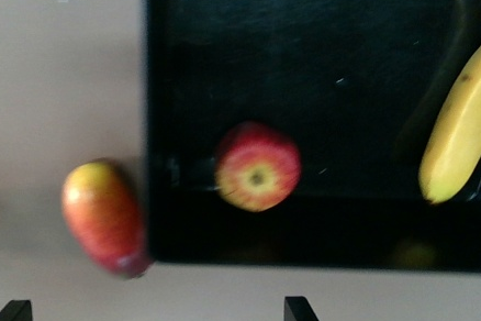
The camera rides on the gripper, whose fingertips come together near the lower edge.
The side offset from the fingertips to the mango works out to 0.064 metres to the left.
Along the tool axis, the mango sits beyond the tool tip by 0.209 metres.
